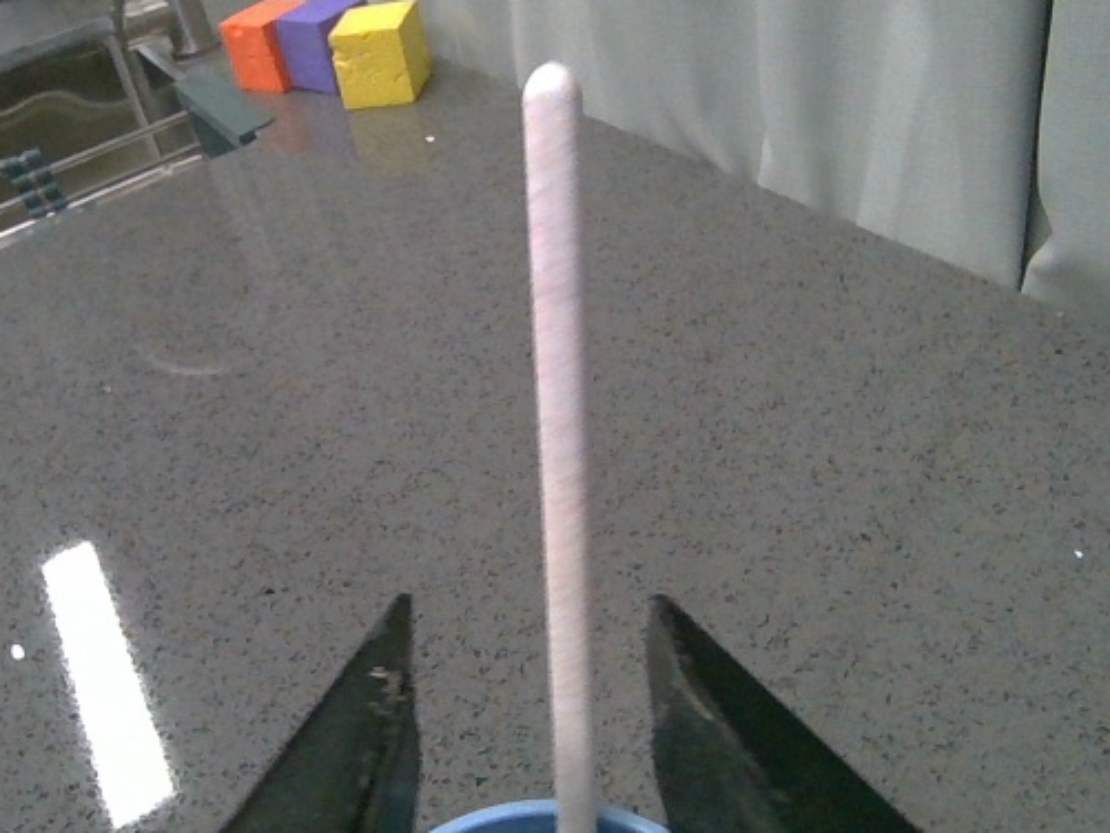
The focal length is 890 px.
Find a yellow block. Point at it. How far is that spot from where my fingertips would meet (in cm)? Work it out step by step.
Where the fingertips would meet: pixel (511, 618), depth ≈ 10.0 cm
Yellow block: pixel (379, 43), depth ≈ 69.3 cm
Forward = object depth − fingertip depth = 69.3 − 10.0 = 59.3 cm
Right of the fingertips ≈ -5.7 cm
Down from the fingertips ≈ -32.0 cm
Total distance = √(forward² + right² + down²) = √(59.3² + (-5.7)² + (-32.0)²) = 67.6 cm
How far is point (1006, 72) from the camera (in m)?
0.355
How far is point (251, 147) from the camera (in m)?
0.735
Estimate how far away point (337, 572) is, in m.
0.348
